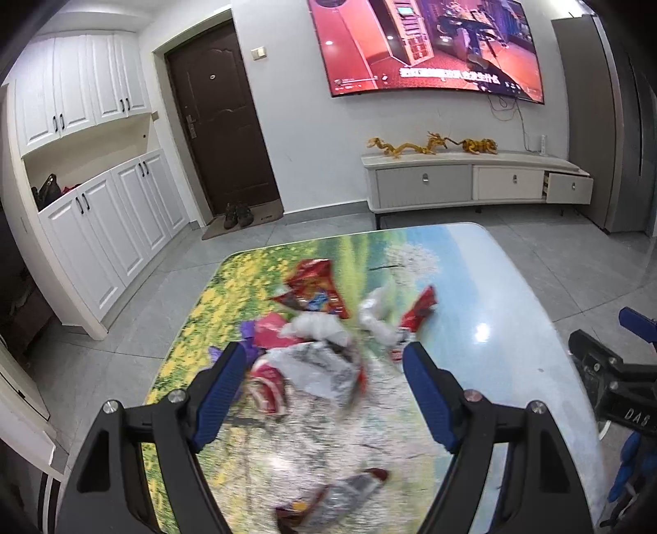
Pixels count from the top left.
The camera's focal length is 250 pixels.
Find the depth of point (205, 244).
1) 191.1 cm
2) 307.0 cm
1)
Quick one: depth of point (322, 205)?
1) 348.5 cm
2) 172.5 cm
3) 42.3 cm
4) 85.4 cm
2)
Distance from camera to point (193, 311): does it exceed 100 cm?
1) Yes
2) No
2)
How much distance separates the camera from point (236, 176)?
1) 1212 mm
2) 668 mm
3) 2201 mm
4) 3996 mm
3)
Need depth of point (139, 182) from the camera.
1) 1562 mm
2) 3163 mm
1)
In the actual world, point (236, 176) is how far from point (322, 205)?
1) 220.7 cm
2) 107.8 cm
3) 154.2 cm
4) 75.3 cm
2)
